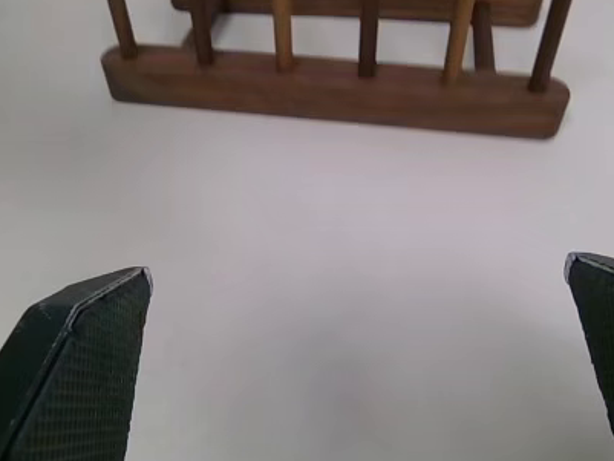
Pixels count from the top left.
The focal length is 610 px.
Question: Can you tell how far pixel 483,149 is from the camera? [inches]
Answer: 10.0 inches

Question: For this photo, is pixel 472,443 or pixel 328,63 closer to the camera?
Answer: pixel 472,443

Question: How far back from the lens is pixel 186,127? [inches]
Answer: 10.7 inches

